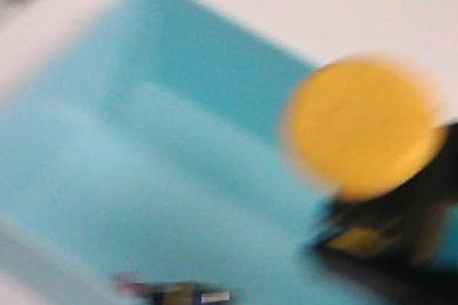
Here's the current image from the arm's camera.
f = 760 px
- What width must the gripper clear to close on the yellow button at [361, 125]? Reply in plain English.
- Side to side, the width of the yellow button at [361, 125] is about 3.6 cm.
